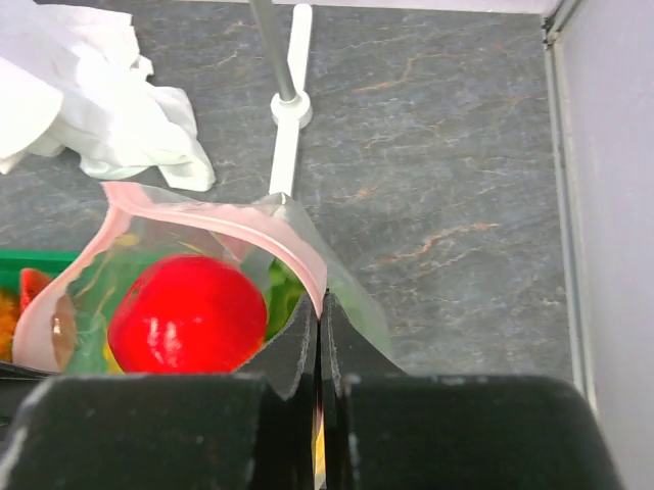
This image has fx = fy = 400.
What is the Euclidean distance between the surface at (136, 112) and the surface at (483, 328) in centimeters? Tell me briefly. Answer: The distance of the surface at (136, 112) from the surface at (483, 328) is about 53.8 cm.
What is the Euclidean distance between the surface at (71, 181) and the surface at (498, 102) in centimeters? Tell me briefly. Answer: The distance of the surface at (71, 181) from the surface at (498, 102) is about 63.6 cm.
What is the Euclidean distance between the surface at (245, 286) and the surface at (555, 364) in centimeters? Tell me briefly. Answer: The distance of the surface at (245, 286) from the surface at (555, 364) is about 43.8 cm.
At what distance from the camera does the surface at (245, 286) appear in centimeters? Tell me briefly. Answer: Seen from the camera, the surface at (245, 286) lies at a depth of 20.8 cm.
